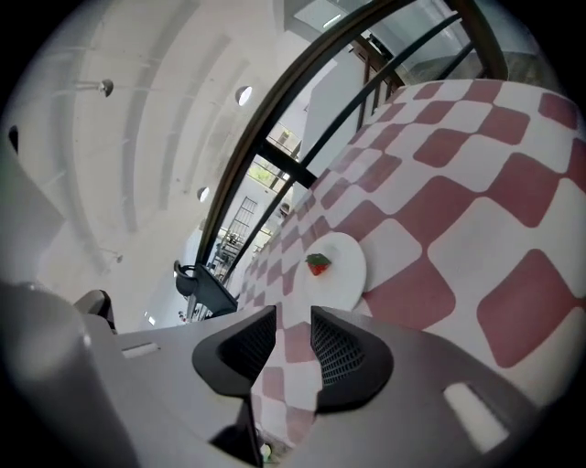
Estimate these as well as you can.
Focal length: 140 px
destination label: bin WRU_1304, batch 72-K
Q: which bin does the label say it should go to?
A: it should go to bin WRU_1304.
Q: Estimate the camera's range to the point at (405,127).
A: Approximately 188 mm.
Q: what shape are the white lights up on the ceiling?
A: they look round.
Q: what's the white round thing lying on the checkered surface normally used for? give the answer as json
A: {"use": "holding or serving food"}
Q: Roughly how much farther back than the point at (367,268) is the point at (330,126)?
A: My estimate is 230 mm.
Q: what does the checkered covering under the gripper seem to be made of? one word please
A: fabric
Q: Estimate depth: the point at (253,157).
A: The depth is 453 mm.
